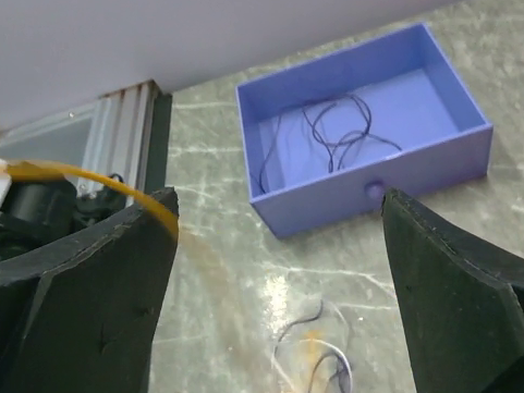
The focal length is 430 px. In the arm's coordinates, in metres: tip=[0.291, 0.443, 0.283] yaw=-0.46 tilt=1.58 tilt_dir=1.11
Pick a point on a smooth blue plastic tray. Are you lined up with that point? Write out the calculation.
Smooth blue plastic tray: pixel (399, 71)
Going straight down, the gripper lands at: (378, 373)
Offset right in the picture ≈ 0.066 m
Offset up in the picture ≈ 0.325 m
Picture right, in the arm's axes = (cos(yaw), sin(yaw)) = (cos(-0.46), sin(-0.46)) = (0.896, -0.444)
Picture up, in the arm's axes = (-sin(yaw), cos(yaw)) = (0.444, 0.896)
Move = offset right · picture right + offset up · picture up = 0.066 · (0.896, -0.444) + 0.325 · (0.444, 0.896) = (0.203, 0.262) m
Target = tip + move = (0.291, 0.443) + (0.203, 0.262) = (0.494, 0.705) m
Length of the move = √(0.203² + 0.262²) = 0.331 m
Lined up (within 0.02 m)? 0.331 ≥ 0.02, so no
